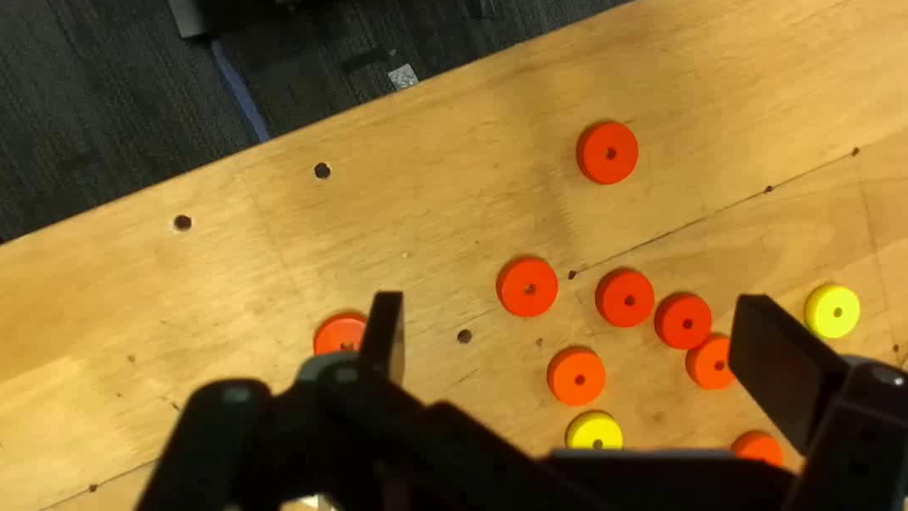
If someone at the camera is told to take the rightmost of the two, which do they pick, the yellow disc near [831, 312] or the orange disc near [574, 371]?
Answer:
the yellow disc
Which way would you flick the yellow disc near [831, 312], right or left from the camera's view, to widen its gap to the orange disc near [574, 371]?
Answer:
right
